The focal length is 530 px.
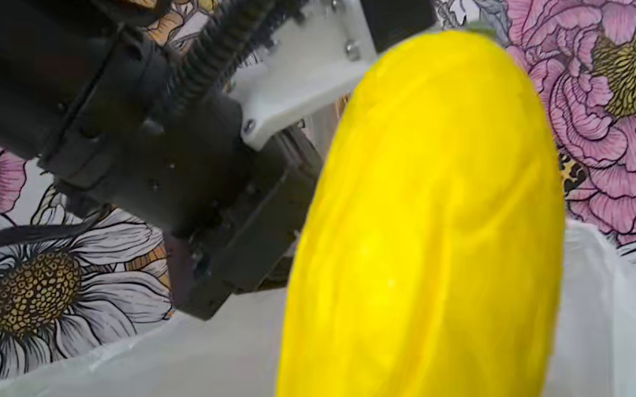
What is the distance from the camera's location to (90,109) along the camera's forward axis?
188 mm

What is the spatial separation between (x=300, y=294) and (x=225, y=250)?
0.489ft

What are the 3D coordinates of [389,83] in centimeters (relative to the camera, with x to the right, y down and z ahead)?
(1.1, -1.5, 7.6)

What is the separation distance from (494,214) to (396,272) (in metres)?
0.01

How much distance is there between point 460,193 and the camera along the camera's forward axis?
65 millimetres

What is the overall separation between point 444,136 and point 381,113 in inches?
0.40

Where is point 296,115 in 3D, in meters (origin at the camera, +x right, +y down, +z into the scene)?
(-0.007, -0.030, 0.206)

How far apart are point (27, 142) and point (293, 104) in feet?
0.30

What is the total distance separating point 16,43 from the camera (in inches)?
6.93

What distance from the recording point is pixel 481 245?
0.06m

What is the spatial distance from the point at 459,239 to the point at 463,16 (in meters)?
0.65

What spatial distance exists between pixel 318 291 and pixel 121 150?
5.80 inches

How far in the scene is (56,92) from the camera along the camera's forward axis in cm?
18.5

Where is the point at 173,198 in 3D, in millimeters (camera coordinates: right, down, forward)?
(-54, 0, 213)

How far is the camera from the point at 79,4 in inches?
7.23

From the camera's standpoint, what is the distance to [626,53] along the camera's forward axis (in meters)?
0.51

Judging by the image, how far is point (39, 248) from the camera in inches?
25.49

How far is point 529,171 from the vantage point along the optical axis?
0.221ft
